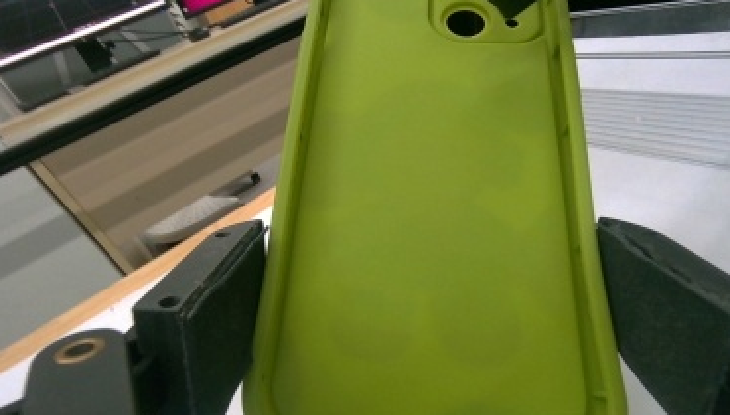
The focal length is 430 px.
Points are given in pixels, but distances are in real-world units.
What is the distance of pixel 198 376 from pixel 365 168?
0.058 metres

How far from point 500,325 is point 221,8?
1.888 meters

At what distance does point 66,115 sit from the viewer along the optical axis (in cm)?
116.3

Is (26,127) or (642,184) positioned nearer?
(642,184)

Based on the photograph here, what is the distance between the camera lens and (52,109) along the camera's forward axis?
1.150m

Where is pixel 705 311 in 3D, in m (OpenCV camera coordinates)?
(0.051, 0.015, 0.060)

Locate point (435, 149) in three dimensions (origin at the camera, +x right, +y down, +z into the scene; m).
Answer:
(0.017, -0.014, 0.102)

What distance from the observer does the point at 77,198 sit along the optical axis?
1.261 metres

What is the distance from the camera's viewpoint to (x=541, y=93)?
4.15 inches

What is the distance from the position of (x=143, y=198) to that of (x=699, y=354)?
1485mm

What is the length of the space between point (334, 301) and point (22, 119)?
1.393 m

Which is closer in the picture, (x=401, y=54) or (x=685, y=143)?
(x=401, y=54)

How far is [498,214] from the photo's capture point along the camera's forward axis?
0.312 feet

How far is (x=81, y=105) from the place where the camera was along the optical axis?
1.173 meters

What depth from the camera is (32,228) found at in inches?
47.32

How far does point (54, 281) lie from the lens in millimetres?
1264

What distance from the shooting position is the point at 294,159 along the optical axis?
3.98 inches

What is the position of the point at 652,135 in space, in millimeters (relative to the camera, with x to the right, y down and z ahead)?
(214, -54, 310)

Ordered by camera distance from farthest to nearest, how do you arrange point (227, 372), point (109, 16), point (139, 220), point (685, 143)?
point (109, 16)
point (139, 220)
point (685, 143)
point (227, 372)

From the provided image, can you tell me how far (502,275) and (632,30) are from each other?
0.350 meters

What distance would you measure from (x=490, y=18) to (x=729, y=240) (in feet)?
0.625

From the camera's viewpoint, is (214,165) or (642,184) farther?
(214,165)

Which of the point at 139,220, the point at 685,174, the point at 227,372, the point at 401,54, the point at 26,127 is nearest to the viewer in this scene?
the point at 227,372
